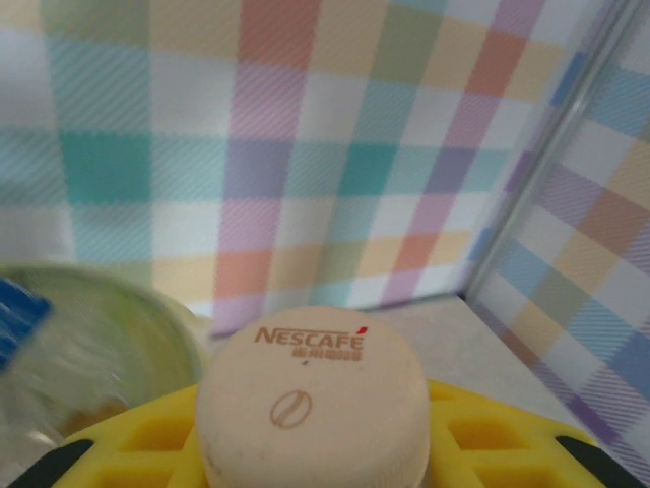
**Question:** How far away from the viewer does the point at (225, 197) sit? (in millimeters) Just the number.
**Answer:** 528

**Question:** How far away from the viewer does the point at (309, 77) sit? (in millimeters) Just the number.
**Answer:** 480

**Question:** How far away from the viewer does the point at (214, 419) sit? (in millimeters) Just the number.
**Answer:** 55

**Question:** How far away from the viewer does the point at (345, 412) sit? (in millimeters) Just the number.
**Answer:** 55

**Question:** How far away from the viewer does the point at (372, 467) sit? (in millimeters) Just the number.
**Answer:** 50

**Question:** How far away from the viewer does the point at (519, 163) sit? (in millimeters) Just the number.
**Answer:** 762

